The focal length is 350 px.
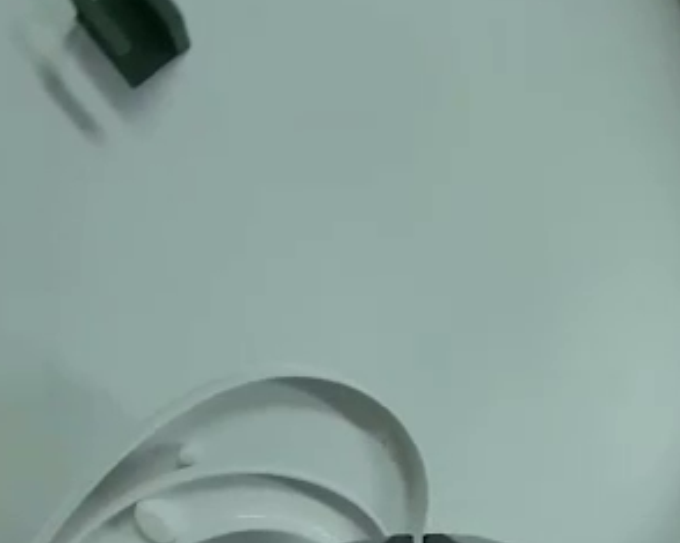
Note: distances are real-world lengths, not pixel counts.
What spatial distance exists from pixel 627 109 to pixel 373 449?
93.7 centimetres

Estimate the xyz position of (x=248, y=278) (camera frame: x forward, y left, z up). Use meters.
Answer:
(0.521, 0.132, -0.008)

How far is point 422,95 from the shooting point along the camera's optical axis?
1.816ft

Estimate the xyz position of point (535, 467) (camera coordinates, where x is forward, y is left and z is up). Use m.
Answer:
(0.690, -0.487, -0.482)

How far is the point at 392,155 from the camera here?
0.554 meters

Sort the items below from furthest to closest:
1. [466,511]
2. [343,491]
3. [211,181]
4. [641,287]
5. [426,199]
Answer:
[641,287]
[466,511]
[426,199]
[211,181]
[343,491]

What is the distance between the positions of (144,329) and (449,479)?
0.644 m

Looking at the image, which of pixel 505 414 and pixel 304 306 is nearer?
pixel 304 306

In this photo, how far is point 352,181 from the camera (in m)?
0.543

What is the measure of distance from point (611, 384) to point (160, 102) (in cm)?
113.0

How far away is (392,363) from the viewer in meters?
0.584

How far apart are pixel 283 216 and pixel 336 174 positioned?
99 millimetres

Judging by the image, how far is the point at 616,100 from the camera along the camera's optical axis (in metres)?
0.656

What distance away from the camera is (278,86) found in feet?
1.657

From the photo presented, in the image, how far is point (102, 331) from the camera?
476 millimetres

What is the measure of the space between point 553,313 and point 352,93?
57.2cm

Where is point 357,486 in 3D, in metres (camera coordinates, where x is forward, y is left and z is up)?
(0.336, -0.012, -0.234)

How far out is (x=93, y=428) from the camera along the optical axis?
47.4cm

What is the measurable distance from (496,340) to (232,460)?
529mm

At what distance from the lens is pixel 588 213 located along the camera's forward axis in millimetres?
664

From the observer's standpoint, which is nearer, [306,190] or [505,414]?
[306,190]

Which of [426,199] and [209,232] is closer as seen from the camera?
[209,232]

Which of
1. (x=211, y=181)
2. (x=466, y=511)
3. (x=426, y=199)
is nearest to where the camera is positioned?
(x=211, y=181)
